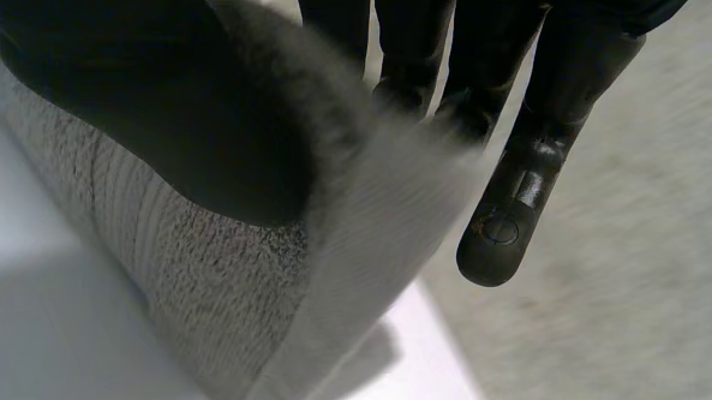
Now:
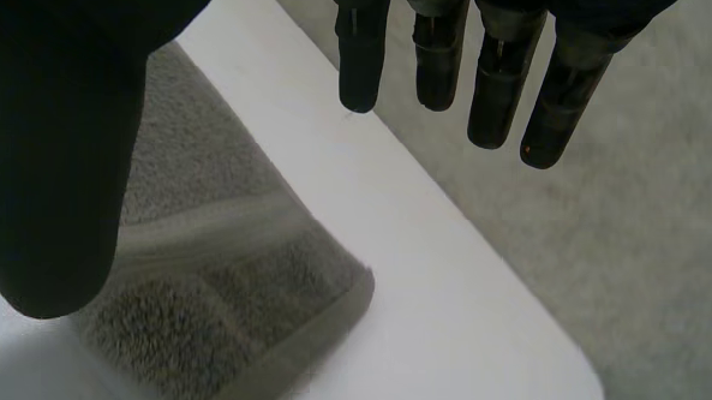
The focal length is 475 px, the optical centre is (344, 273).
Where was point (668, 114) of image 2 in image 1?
[655, 258]
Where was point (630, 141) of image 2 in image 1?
[615, 275]
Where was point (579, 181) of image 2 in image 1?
[556, 302]
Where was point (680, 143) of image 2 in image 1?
[662, 290]
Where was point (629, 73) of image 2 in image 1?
[626, 209]
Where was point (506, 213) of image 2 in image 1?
[476, 315]
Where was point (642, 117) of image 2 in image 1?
[631, 254]
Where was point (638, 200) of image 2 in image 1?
[610, 335]
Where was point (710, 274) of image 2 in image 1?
out of view
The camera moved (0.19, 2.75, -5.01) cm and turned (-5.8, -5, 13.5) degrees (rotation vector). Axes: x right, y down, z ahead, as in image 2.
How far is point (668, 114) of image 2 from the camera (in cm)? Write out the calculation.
Same point in image 1: (655, 258)
Lens distortion: small
Without the rotation = (655, 258) rotated by (5.8, 5, -13.5) degrees = (704, 124)
Disparity in x = 704 − 668 = 36 px
Pixels from centre = 704 − 344 = 360 px
Depth = (focal length × move right − pixels from centre × move ahead) ÷ disparity = (475 × 0.19 − 360 × (-5.01)) ÷ 36 = (90.25 − (-1803.6)) ÷ 36 = 1893.85 ÷ 36 = 52.6 cm
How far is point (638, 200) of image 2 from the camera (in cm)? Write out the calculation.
Same point in image 1: (610, 335)
Lens distortion: small
Without the rotation = (610, 335) rotated by (5.8, 5, -13.5) degrees = (669, 217)
Disparity in x = 669 − 638 = 31 px
Pixels from centre = 669 − 344 = 325 px
Depth = (focal length × move right − pixels from centre × move ahead) ÷ disparity = (475 × 0.19 − 325 × (-5.01)) ÷ 31 = (90.25 − (-1628.25)) ÷ 31 = 1718.5 ÷ 31 = 55.4 cm
